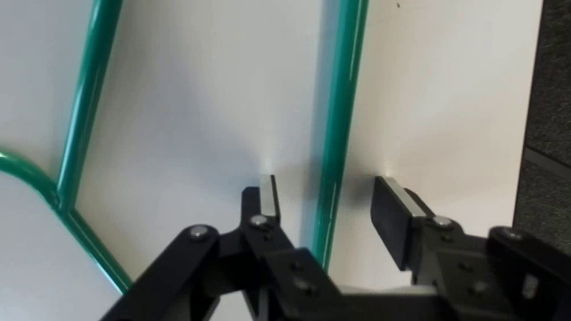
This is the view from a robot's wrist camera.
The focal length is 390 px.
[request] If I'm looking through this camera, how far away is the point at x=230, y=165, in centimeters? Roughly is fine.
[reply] 16 cm
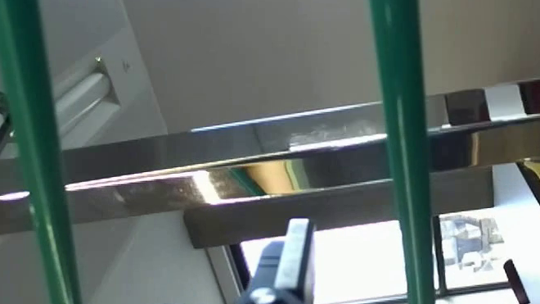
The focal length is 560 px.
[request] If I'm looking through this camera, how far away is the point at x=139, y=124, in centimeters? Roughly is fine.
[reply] 249 cm
